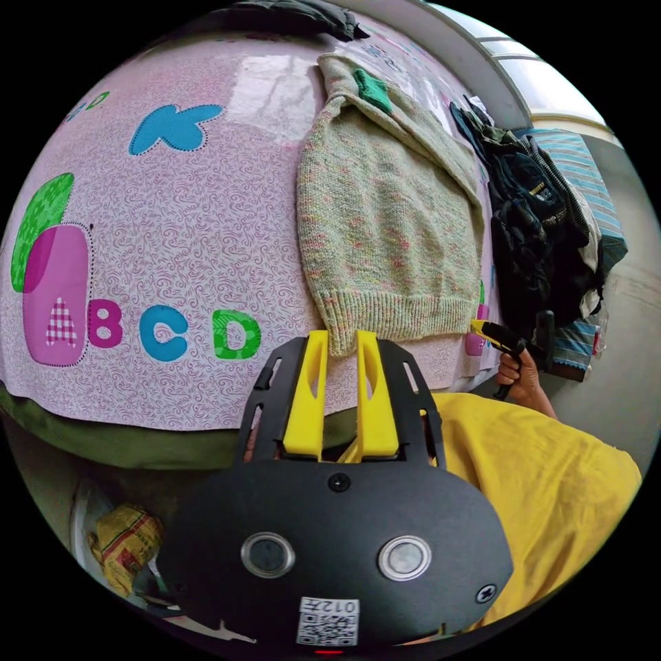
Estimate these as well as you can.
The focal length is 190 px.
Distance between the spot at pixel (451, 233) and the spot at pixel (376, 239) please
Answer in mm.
196 mm
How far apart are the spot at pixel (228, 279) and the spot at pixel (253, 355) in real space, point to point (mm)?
74 mm
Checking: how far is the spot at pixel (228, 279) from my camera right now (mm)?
153 mm
